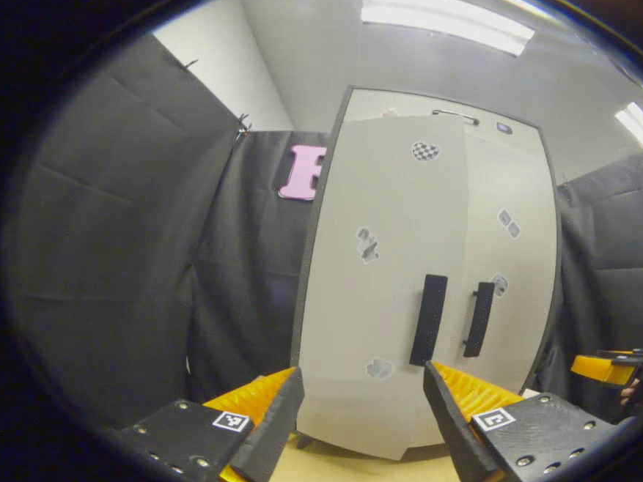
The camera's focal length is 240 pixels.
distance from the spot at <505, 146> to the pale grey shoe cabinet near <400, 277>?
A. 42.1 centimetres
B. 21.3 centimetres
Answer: A
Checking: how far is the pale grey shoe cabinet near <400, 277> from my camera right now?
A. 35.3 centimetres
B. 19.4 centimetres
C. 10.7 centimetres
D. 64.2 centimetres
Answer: A
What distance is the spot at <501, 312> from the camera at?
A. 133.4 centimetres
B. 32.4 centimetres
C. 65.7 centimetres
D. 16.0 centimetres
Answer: B
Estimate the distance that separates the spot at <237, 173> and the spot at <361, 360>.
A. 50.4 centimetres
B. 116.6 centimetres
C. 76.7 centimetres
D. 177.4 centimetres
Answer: B
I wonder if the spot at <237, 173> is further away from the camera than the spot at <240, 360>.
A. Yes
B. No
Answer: A
